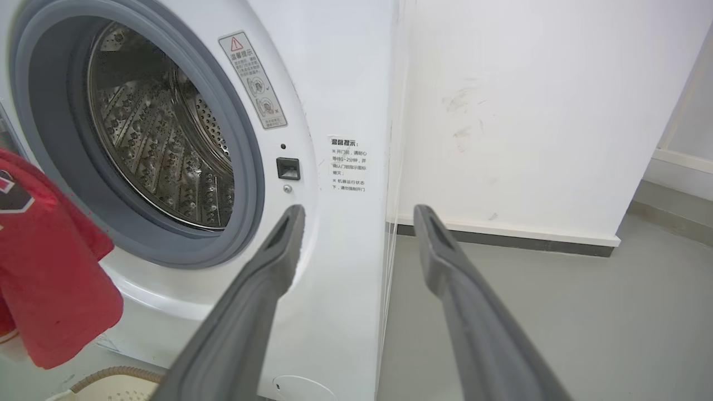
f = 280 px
1. What's the camera depth reading for point [440, 241], in m?
0.090
2. point [184, 174] further than 0.3 metres from cam
(yes/no)
Yes.
3. Compute the depth of point [78, 328] in camera coordinates. Report lengths in m.
0.257
4. If I'm looking through this camera, how far away is point [385, 118], in m?
0.210
5. How far into the scene is point [441, 20], counting from the camera, in m?
0.668
